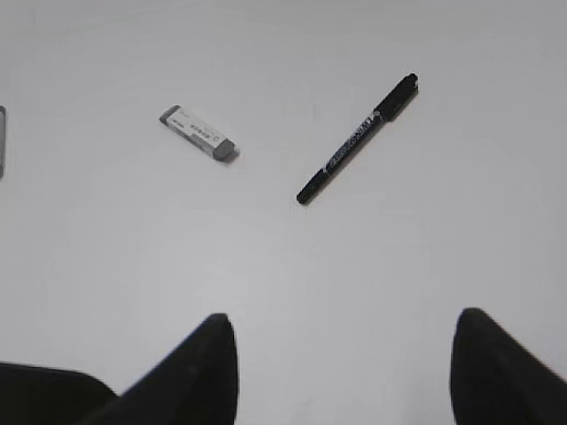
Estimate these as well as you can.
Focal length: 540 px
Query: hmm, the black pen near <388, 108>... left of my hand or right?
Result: right
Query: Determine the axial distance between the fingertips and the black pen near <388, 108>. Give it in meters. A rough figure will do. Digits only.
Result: 0.30
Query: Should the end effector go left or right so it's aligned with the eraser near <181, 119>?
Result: left
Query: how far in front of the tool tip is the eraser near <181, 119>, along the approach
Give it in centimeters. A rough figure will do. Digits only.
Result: 29
